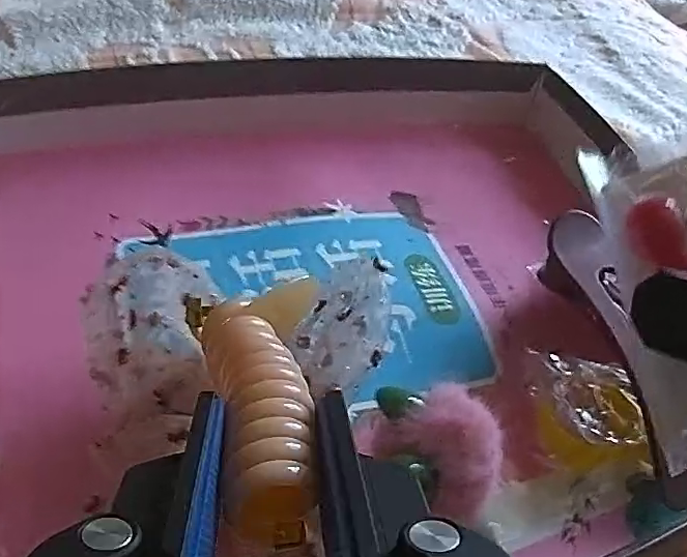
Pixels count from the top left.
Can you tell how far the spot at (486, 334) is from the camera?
22.4cm
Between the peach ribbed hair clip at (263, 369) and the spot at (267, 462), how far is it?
2.4cm
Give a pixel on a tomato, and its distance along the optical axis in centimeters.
Tomato not found
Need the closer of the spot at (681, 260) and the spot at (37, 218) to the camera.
The spot at (681, 260)
